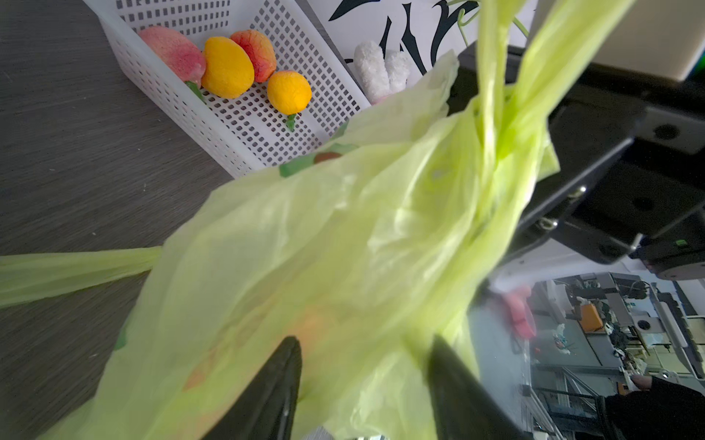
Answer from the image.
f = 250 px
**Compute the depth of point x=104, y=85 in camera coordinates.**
26.4cm

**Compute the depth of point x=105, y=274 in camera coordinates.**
21.1cm

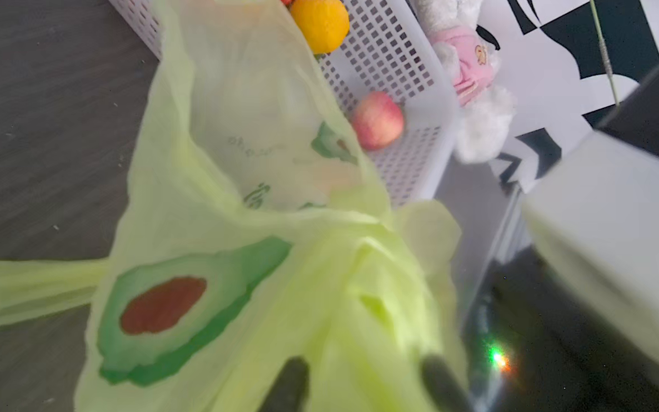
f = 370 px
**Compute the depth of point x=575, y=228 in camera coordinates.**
5.9cm

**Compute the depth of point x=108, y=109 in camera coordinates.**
29.3cm

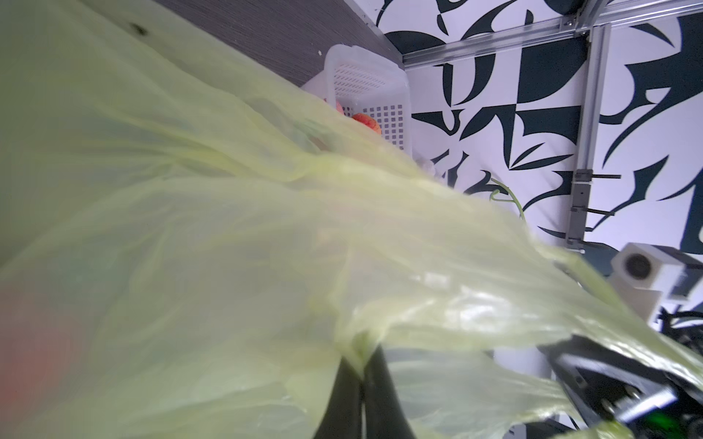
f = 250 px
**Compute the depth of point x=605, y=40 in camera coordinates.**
54.9cm

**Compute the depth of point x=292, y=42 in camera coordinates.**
34.0cm

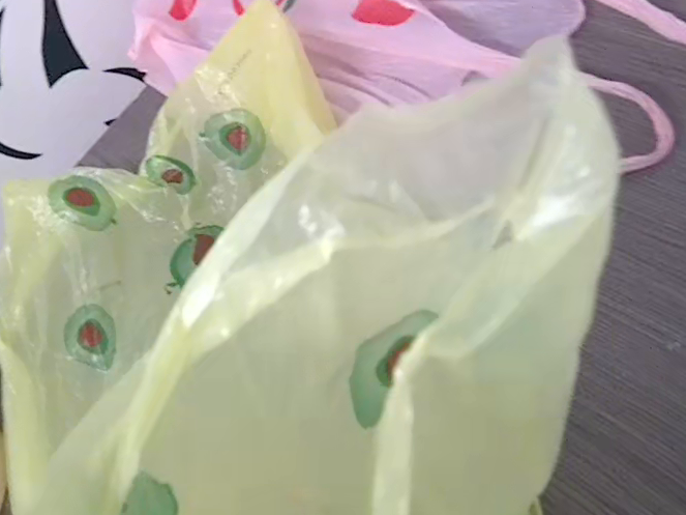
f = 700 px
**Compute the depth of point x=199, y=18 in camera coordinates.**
59.5cm

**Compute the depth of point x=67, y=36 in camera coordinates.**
62.7cm

